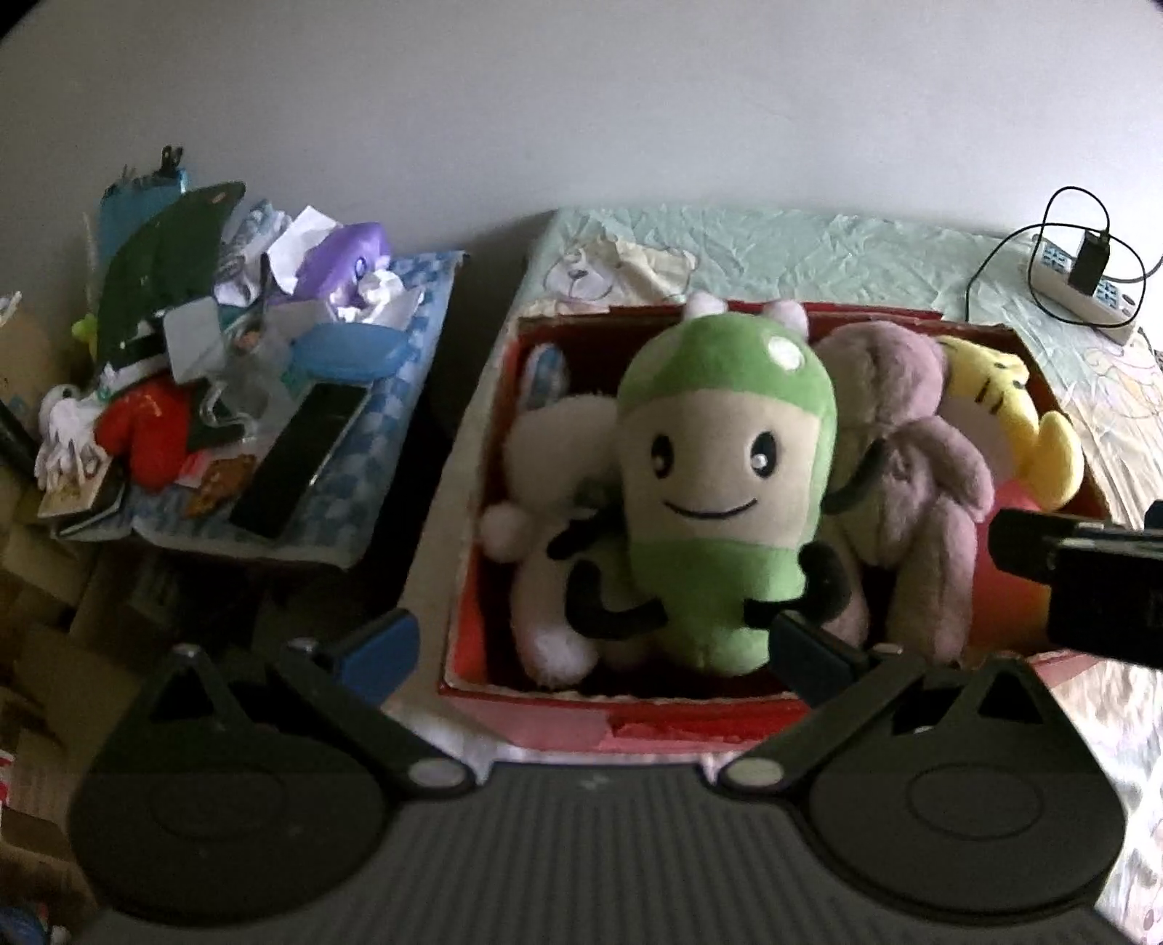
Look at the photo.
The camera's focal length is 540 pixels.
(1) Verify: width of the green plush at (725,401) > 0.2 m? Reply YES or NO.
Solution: NO
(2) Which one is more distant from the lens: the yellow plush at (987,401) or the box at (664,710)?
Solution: The yellow plush
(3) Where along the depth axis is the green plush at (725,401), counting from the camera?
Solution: 0.16 m
